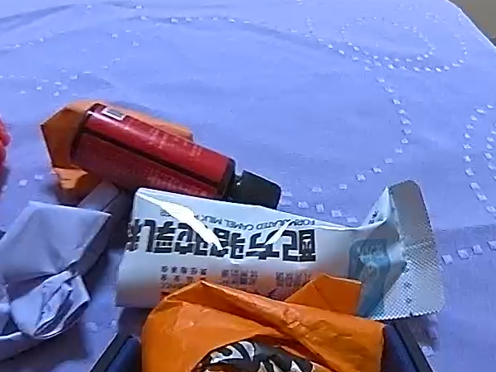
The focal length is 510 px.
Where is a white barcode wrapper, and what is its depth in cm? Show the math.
Position in the image: (181, 238)
Opposite edges: (123, 258), (436, 249)
Apparent size = sqrt((436 - 123)^2 + (258 - 249)^2) = 313 px
Real size ≈ 9.7 cm
Distance = focal length * real size / apparent size = 510 * 9.7 / 313 = 15.8 cm
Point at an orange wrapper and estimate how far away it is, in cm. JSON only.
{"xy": [291, 369], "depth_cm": 10.1}
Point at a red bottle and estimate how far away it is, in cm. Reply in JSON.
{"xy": [117, 146], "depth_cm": 15.8}
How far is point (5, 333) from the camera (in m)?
0.131
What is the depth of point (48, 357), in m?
0.136
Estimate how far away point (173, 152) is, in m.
0.161
